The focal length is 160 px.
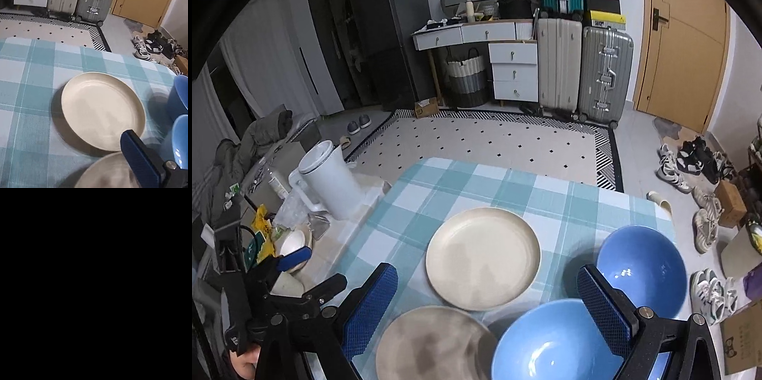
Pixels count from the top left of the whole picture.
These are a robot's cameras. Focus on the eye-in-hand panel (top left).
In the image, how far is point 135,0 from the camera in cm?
261.6

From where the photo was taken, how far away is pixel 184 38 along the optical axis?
2591mm

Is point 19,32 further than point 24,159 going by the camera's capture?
Yes

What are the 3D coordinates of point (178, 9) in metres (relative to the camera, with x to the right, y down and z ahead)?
(1.877, -1.617, 2.664)

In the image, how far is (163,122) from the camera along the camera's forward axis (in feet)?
1.72

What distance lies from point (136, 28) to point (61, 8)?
1.58 meters

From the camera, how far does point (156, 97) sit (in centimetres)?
59.3

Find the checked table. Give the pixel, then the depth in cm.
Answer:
(14, 81), 40.9 cm

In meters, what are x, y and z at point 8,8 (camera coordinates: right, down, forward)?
(-1.152, -1.230, 1.794)

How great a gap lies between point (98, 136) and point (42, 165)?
15.6 centimetres

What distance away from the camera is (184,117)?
1.294 feet

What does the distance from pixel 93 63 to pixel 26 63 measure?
0.797ft

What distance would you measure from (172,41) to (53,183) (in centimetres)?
286.3

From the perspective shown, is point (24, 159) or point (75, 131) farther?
point (75, 131)

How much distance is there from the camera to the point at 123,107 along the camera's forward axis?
48.3cm

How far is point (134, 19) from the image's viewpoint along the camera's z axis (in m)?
2.92

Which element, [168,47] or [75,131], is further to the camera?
[168,47]

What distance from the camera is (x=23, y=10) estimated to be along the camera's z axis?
1.87 meters
